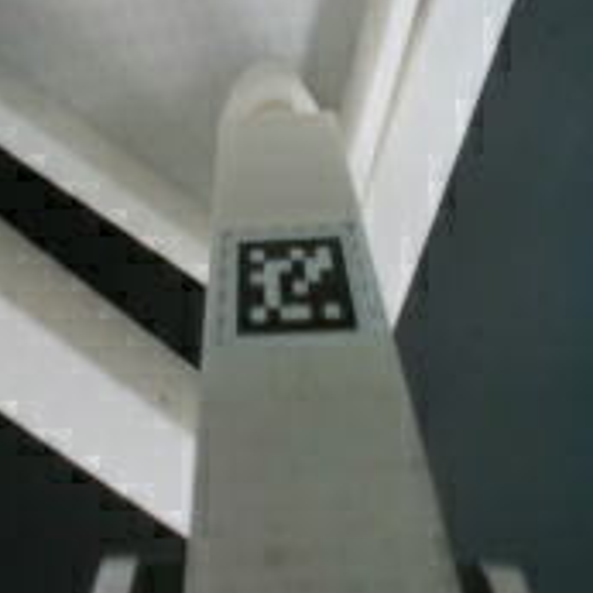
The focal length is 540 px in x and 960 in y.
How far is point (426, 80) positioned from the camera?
0.161 metres

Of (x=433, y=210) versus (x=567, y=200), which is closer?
(x=433, y=210)

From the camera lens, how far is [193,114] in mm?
180

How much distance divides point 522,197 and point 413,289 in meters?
0.043

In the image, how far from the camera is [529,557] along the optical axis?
0.763 ft

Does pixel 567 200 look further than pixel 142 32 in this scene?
Yes

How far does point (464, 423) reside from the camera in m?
0.216

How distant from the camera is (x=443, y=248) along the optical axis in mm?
201

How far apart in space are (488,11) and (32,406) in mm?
147

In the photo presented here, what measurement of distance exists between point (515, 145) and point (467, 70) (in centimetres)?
4.6

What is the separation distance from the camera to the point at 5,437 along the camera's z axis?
19.1 cm

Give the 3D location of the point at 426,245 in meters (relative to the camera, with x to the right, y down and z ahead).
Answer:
(0.047, -0.010, 0.200)

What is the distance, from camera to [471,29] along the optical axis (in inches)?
6.27

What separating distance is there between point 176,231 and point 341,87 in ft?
0.202

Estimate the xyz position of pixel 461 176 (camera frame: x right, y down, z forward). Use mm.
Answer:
(58, -24, 197)

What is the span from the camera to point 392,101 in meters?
0.161

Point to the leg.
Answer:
(299,347)
